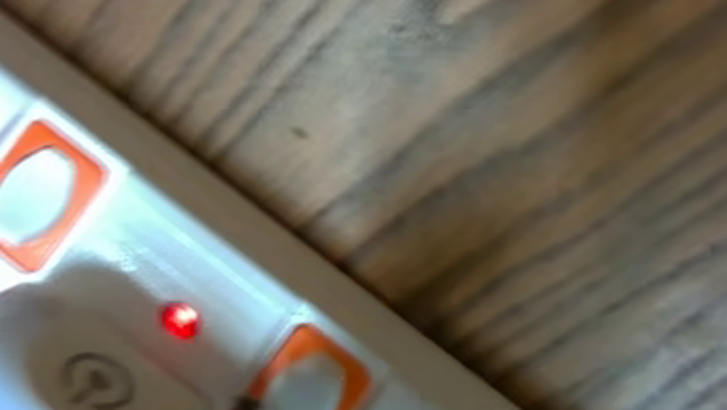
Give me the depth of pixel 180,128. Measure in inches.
4.8 in

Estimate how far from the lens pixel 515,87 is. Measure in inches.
4.2 in

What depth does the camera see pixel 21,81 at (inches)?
4.2 in

